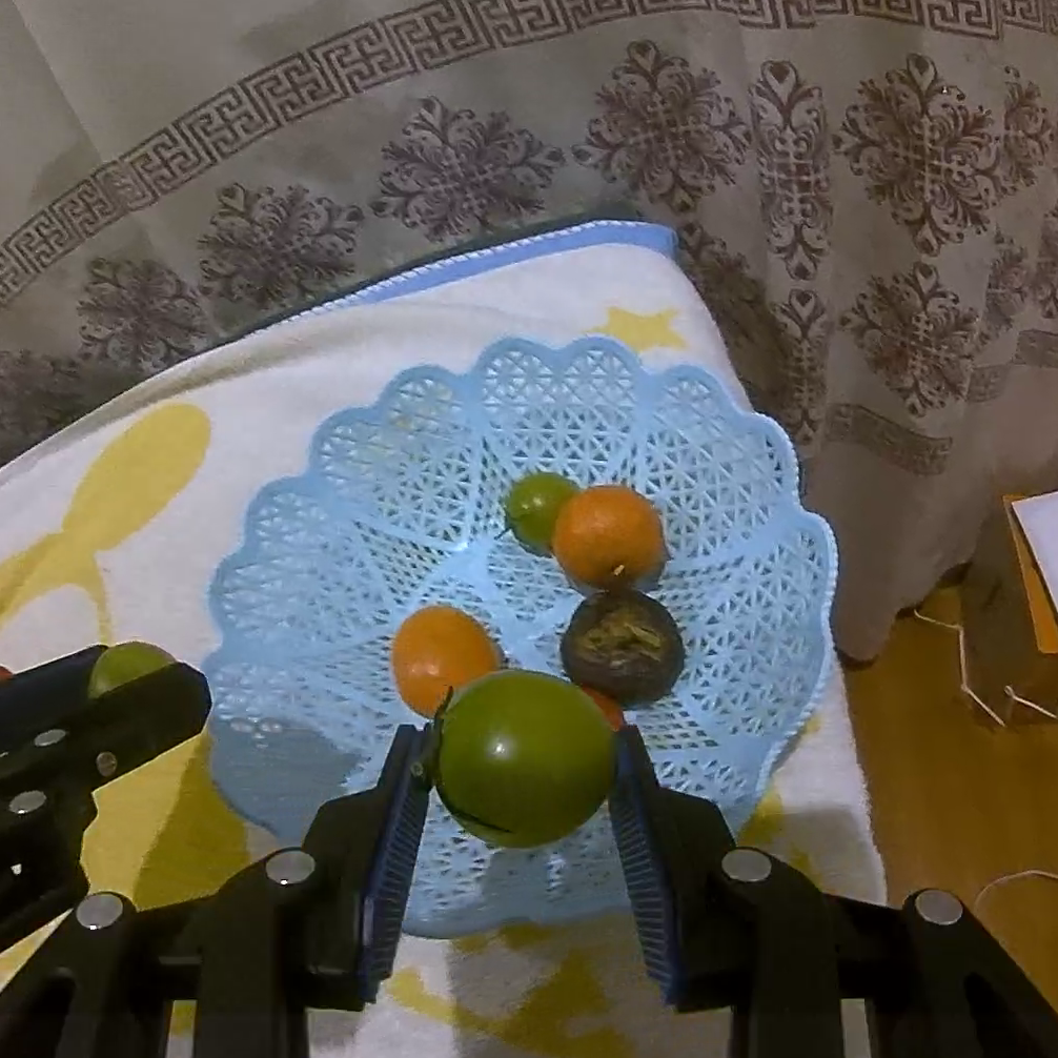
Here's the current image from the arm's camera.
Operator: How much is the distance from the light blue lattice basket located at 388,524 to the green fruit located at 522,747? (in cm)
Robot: 18.5 cm
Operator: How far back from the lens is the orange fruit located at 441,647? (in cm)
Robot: 21.3 cm
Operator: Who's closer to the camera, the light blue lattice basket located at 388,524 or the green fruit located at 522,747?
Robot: the green fruit
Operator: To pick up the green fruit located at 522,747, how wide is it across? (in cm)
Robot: 2.9 cm
